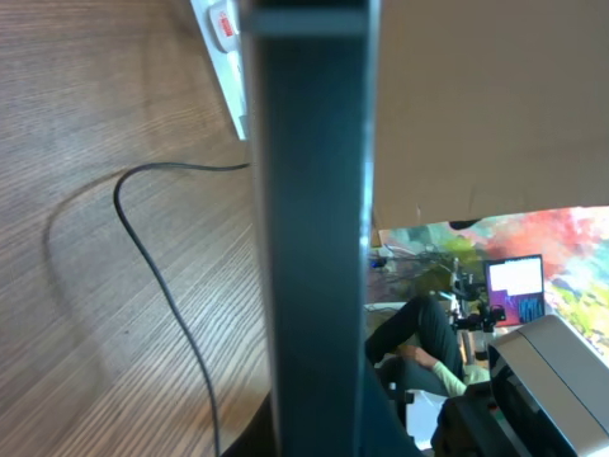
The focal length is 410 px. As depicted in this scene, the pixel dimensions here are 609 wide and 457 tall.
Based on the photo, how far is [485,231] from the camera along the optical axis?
2317mm

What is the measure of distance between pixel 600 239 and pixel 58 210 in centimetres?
248.2

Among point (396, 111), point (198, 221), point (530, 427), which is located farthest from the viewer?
point (396, 111)

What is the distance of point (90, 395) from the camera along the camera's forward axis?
0.311 m

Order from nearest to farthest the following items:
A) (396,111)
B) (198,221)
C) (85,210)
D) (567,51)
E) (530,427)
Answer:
(530,427)
(85,210)
(198,221)
(567,51)
(396,111)

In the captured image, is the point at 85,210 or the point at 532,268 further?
the point at 532,268

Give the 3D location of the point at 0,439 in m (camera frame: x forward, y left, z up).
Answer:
(0.258, 0.182, -0.127)

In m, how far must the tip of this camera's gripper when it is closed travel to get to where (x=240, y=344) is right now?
0.400

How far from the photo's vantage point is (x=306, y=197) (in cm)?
4.6

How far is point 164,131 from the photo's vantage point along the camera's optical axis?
1.304ft

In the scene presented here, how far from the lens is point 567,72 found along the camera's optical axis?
0.682 m

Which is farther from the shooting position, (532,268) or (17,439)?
(532,268)

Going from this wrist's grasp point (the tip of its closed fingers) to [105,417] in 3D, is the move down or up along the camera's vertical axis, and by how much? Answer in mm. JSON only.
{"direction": "down", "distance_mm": 108}

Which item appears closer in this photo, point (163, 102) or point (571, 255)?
point (163, 102)

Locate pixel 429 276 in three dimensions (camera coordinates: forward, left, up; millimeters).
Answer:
(2450, -761, -288)

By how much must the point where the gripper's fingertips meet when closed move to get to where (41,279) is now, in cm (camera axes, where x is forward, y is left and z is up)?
(19.2, 18.2, 0.0)

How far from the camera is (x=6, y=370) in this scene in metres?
0.264

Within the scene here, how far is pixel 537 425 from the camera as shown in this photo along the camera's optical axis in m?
0.111

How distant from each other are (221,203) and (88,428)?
24.4cm

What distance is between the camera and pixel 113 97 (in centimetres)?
35.1

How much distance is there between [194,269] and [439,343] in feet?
5.318

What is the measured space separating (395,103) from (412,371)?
1.109m

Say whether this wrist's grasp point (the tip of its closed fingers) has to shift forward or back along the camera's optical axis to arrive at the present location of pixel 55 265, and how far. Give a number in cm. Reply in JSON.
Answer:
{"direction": "forward", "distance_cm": 20.1}

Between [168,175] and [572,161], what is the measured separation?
0.731 metres

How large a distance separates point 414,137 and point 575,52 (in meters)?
0.312

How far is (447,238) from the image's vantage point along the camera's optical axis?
2.476 metres

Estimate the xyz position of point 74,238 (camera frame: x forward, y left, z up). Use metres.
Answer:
(0.310, 0.167, -0.007)
